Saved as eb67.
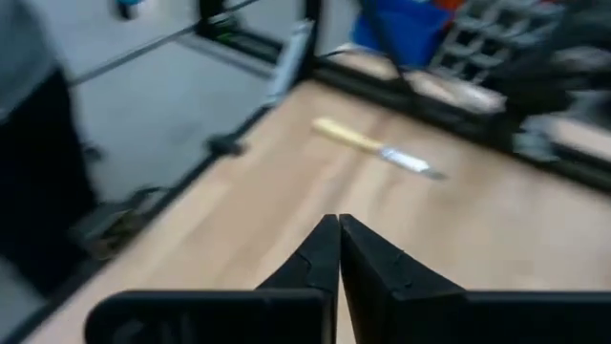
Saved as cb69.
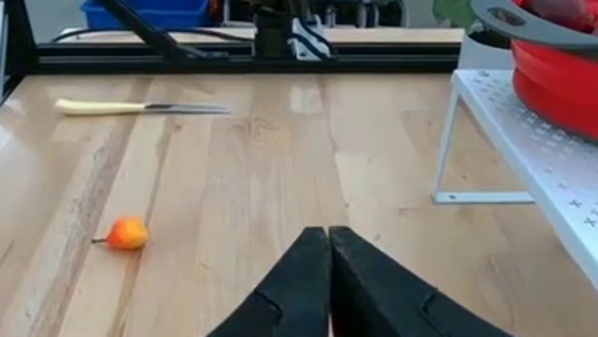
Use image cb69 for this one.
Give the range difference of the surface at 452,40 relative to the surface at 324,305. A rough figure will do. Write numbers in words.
seven hundred fifty-six millimetres
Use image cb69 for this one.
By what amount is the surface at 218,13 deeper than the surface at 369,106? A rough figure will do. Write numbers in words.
one thousand six hundred fifty-two millimetres
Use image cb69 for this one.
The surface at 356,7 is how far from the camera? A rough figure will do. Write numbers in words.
two thousand four hundred eleven millimetres
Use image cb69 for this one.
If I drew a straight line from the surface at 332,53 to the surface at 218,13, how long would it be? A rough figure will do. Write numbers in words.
one thousand seven hundred five millimetres
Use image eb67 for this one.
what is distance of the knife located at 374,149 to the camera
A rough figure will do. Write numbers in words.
four hundred eighty-two millimetres
